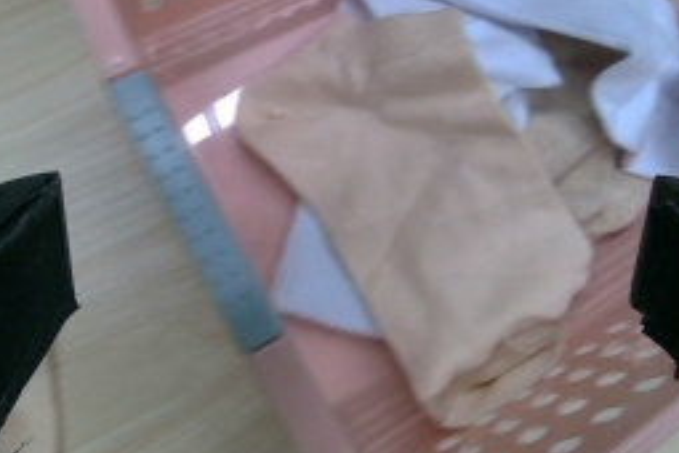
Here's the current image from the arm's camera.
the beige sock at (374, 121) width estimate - 7 centimeters
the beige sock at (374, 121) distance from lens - 22 centimeters
